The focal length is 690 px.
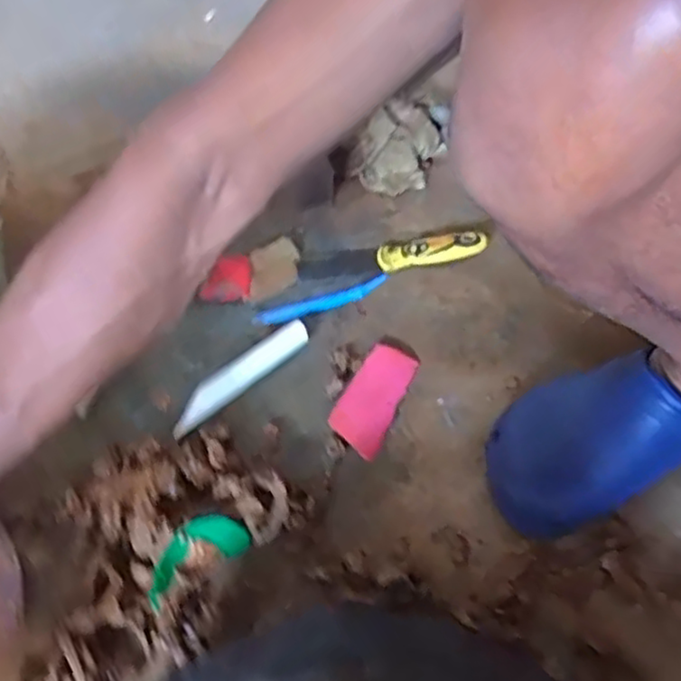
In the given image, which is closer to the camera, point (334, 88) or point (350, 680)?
point (334, 88)

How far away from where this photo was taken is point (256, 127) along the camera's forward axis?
32.2cm

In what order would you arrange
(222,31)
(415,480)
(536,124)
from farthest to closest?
(222,31) > (415,480) > (536,124)

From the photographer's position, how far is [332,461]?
1.841ft

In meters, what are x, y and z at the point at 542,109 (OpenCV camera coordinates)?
(0.063, -0.072, 0.215)

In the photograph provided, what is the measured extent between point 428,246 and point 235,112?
15.49 inches

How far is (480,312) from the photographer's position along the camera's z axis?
661 mm

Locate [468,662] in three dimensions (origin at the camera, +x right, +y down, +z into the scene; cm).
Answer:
(7.0, 17.8, 38.1)

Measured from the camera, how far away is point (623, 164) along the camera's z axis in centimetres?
21.9

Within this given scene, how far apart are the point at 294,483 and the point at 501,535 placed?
0.163 m

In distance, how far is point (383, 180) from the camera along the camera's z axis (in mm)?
759

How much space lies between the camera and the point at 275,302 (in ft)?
2.190

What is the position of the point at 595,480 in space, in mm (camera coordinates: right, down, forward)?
(188, 103, 509)

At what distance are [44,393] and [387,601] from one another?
263mm

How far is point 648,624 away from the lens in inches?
19.00

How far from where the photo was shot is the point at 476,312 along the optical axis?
2.169ft

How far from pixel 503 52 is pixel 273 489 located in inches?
15.26

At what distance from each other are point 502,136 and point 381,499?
1.221 feet

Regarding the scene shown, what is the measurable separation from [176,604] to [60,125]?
62.4cm

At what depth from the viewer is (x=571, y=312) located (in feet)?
2.115

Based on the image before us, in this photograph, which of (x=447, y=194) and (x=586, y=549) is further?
(x=447, y=194)

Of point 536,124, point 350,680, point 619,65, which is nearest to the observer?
point 619,65
